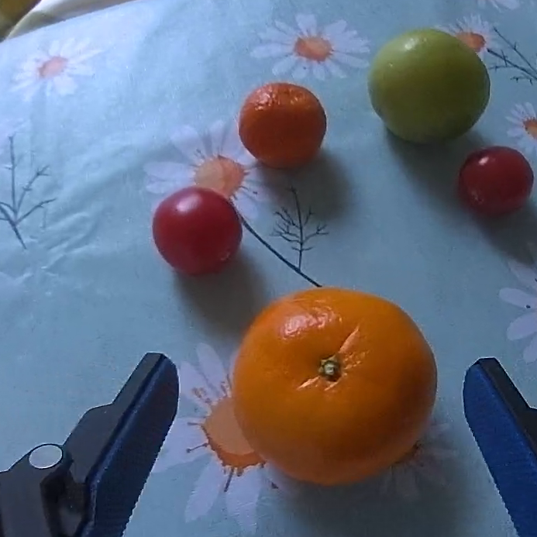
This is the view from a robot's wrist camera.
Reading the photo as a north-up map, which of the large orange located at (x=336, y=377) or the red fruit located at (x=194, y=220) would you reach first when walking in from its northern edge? the red fruit
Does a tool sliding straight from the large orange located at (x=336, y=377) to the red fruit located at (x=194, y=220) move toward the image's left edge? yes
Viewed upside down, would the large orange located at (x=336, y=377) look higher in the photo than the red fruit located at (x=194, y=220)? yes
